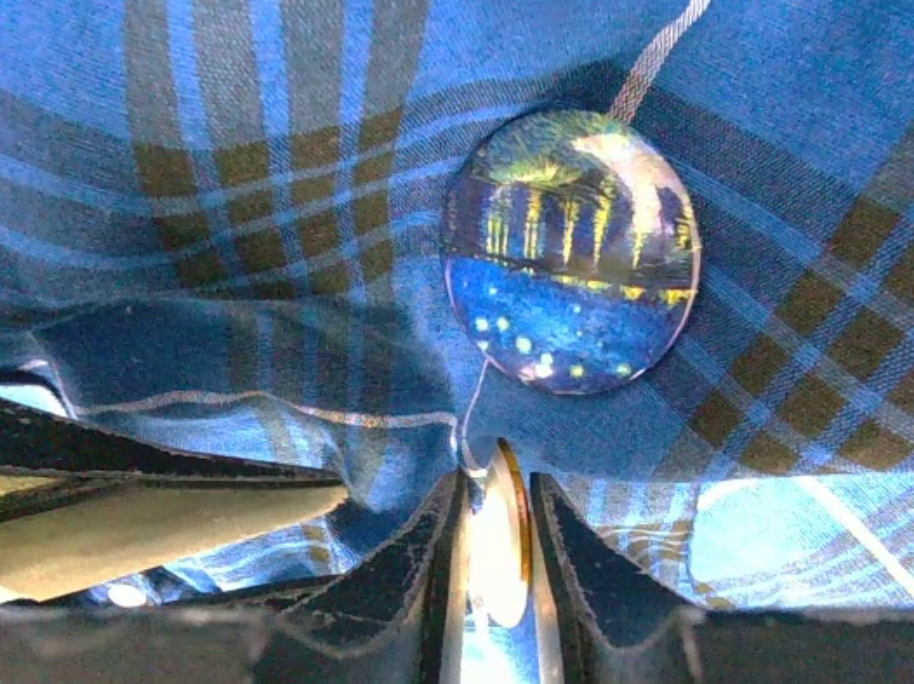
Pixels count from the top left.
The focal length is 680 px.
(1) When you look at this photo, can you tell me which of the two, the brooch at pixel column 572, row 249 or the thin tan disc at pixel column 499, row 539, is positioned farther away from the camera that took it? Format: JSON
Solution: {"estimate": "thin tan disc"}
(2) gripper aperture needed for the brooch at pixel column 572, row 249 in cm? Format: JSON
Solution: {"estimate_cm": 4.0}
